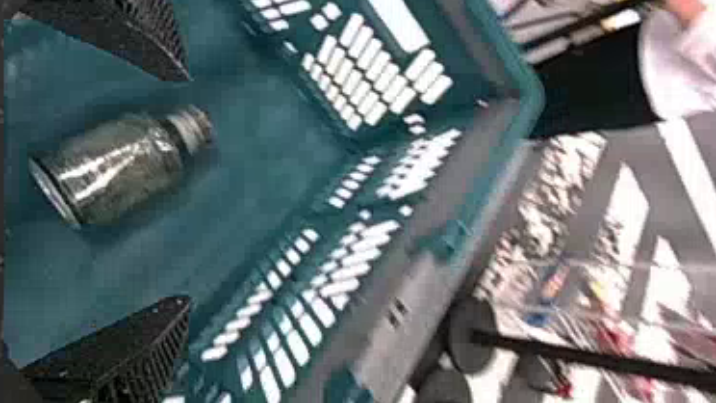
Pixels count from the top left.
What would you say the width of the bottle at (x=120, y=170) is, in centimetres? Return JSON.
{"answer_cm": 6.2}
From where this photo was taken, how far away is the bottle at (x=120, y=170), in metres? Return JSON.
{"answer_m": 0.308}
